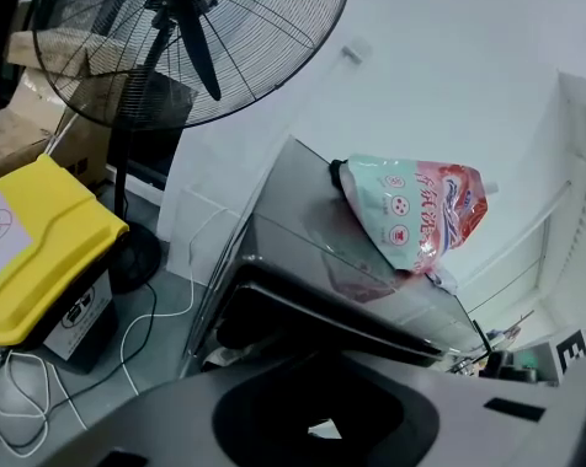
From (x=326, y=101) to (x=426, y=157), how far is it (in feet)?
1.72

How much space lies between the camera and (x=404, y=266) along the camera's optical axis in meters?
0.19

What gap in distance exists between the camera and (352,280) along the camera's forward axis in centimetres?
12.9

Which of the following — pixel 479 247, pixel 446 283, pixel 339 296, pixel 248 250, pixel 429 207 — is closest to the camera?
pixel 248 250

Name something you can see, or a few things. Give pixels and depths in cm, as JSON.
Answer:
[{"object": "dark ledge", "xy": [337, 320], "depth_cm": 10.8}]

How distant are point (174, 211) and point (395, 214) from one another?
3.208 ft

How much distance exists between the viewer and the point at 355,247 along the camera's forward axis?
171 millimetres

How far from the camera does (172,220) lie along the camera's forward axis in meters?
0.89

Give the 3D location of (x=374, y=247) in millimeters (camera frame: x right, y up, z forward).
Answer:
(96, -15, 205)

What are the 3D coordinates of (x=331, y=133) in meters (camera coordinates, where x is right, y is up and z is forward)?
(0.146, 0.406, 0.698)

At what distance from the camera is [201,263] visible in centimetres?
83.2

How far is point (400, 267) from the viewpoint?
0.19 meters

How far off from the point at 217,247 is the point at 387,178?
73.3 centimetres

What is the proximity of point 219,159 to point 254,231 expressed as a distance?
0.77 meters

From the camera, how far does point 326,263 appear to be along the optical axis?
127mm

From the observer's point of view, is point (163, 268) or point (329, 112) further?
point (163, 268)

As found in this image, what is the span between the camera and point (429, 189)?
190 millimetres

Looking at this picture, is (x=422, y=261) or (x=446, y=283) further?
(x=446, y=283)
